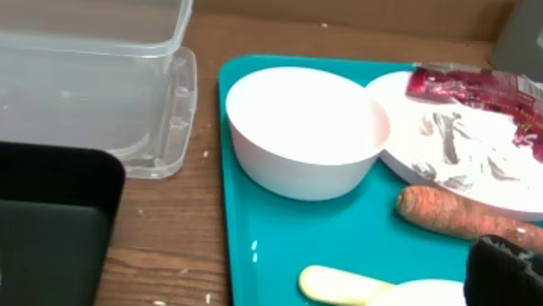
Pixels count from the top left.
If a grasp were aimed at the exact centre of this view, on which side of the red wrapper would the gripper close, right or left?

left

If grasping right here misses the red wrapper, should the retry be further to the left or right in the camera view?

right

